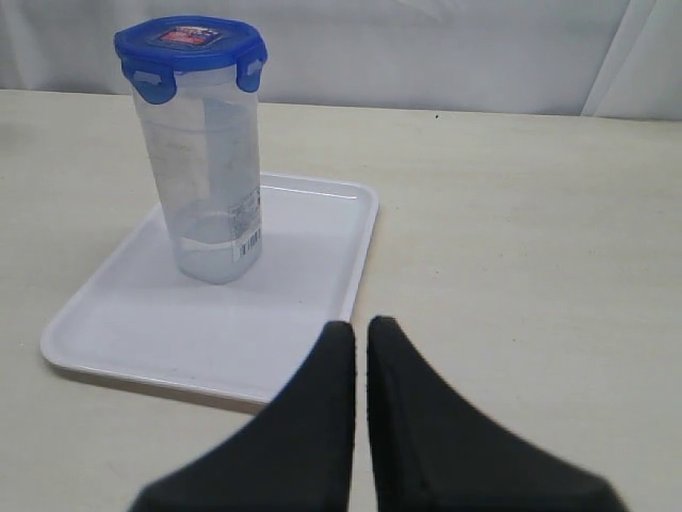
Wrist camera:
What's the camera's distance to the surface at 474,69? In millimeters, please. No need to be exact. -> About 660 millimeters.
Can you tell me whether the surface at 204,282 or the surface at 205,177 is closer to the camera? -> The surface at 205,177.
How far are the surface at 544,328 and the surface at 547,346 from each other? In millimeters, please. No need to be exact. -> About 17 millimeters.
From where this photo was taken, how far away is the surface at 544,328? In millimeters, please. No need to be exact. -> About 378 millimeters.
